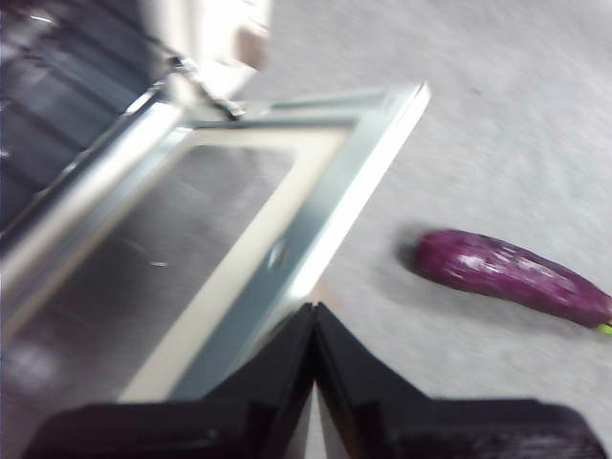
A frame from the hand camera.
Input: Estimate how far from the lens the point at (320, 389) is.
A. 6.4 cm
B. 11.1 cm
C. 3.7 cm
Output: B. 11.1 cm
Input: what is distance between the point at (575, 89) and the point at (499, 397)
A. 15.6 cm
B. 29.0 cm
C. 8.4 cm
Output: B. 29.0 cm
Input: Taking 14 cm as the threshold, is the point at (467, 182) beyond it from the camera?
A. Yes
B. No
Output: A. Yes
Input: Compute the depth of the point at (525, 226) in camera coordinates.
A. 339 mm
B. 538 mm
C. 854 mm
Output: A. 339 mm
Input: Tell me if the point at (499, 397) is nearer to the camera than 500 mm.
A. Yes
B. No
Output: A. Yes
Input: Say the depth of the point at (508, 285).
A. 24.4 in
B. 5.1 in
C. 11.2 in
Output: C. 11.2 in
